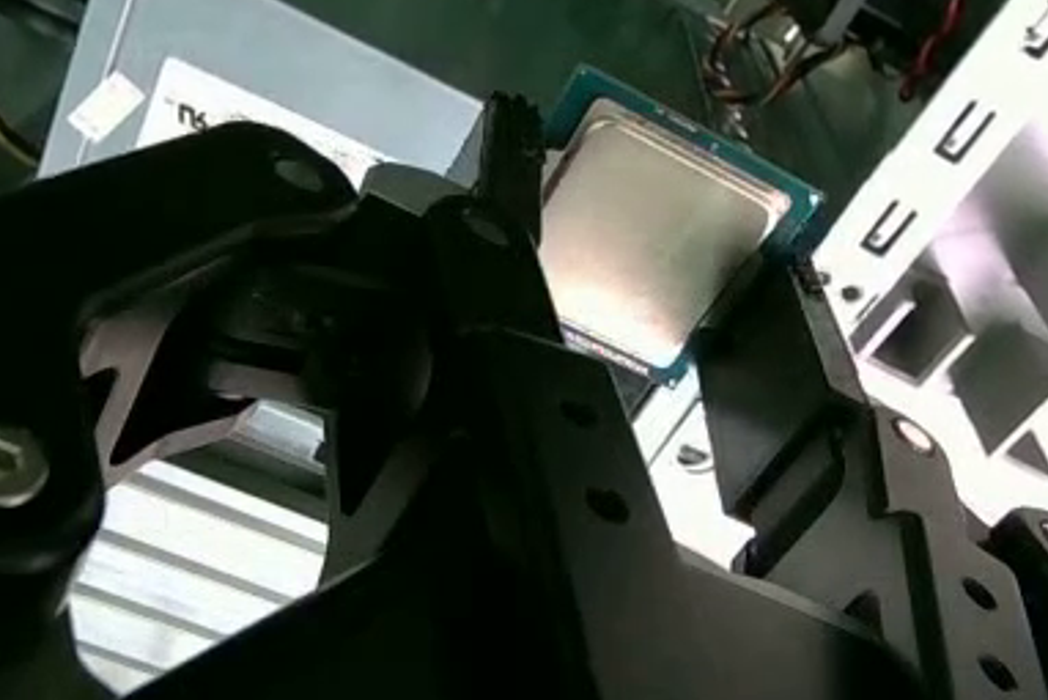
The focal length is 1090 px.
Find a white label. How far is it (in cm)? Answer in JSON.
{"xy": [190, 102], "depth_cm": 20.6}
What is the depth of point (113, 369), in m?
0.088
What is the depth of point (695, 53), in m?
0.301
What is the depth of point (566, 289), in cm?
15.1
